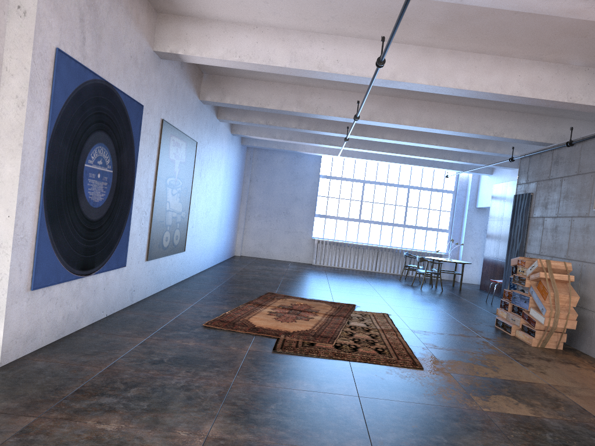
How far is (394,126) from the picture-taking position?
393 inches

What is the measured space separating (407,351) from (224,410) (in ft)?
10.1

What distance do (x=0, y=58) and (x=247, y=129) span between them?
31.4ft

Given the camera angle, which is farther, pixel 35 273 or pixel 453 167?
pixel 453 167

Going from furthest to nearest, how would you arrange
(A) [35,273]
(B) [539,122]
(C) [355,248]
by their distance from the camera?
1. (C) [355,248]
2. (B) [539,122]
3. (A) [35,273]

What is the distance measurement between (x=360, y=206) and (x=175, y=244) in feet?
29.9

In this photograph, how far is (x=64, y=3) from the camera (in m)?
4.48

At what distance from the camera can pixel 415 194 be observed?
1730 cm

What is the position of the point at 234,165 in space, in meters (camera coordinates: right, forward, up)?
(-2.42, 14.66, 1.95)

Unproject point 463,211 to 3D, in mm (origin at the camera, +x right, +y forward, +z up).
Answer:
(4820, 17228, 756)

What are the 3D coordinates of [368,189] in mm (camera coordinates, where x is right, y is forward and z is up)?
(1634, 17280, 1500)

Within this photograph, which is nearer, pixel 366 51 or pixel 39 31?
pixel 39 31

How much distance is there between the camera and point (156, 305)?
7.33m

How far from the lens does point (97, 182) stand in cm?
559

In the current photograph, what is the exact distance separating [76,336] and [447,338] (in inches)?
193

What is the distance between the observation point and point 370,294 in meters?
11.2

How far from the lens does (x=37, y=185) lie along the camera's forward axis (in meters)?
4.40

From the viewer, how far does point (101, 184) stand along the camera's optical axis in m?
5.68

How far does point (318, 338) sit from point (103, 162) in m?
3.24

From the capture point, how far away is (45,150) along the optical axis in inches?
175

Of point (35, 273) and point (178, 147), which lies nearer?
point (35, 273)

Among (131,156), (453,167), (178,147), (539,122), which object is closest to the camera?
(131,156)

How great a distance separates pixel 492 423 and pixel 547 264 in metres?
4.14
